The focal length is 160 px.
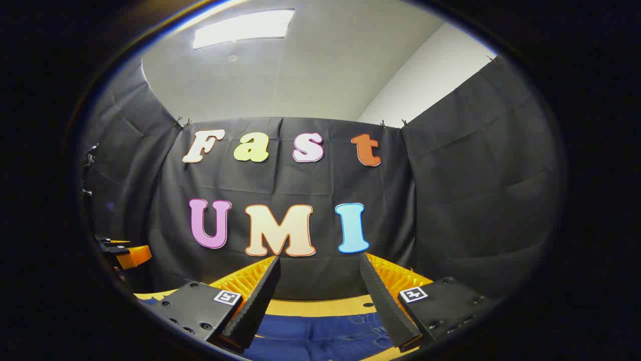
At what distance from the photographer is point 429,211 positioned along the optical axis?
31.50 inches

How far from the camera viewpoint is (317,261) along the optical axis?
0.704 metres

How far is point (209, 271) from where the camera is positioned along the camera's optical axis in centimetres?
59.4

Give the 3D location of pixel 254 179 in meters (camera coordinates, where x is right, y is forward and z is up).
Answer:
(-0.335, 0.752, 0.026)

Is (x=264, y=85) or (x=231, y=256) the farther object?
(x=264, y=85)

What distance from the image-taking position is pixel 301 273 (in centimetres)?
67.4

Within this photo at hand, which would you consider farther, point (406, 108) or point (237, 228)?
point (406, 108)

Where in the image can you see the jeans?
(320, 338)

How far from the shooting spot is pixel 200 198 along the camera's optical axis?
0.648m

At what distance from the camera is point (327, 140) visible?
2.972ft

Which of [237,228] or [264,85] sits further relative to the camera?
[264,85]

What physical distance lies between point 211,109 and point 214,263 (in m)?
2.251

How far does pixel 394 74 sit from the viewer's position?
131.7 cm

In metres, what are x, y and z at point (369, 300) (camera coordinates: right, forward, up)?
(0.260, 0.614, -0.709)

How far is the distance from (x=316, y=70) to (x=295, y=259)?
6.550ft

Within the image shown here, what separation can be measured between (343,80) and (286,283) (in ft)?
7.261

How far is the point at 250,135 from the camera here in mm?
812

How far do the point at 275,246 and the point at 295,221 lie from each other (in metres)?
0.174
